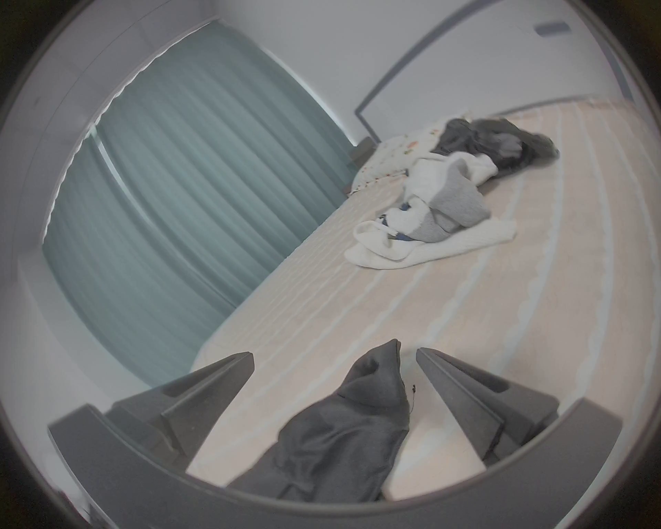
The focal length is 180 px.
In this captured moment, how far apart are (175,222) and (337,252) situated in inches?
54.83

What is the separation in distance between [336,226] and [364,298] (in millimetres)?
556

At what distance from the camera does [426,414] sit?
116 mm

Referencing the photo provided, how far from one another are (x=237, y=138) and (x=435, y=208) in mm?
1545

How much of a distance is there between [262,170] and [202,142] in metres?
0.562

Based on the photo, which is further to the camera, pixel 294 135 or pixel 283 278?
pixel 294 135

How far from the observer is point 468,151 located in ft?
0.770

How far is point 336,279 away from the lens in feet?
1.412

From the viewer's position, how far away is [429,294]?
0.708ft

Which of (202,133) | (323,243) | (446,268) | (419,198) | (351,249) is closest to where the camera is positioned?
(446,268)

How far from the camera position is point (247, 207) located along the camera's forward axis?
1272 mm

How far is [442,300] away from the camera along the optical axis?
0.195m

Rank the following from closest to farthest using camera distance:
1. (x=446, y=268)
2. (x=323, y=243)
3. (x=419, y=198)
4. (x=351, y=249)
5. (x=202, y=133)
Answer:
(x=446, y=268)
(x=419, y=198)
(x=351, y=249)
(x=323, y=243)
(x=202, y=133)

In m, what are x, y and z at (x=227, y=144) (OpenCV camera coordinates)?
(-0.802, -0.932, 1.106)

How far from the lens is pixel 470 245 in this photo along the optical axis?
205mm

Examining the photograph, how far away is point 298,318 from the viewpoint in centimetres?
41.4

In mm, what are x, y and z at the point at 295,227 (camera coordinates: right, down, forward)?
(-278, -301, 1424)

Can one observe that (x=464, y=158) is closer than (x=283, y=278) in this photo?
Yes

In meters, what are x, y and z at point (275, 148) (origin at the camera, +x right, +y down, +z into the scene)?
(-0.435, -0.922, 1.231)

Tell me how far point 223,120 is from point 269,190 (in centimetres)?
72.3

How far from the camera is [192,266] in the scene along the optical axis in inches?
48.18

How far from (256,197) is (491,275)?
1449 millimetres

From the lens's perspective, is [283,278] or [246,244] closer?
[283,278]
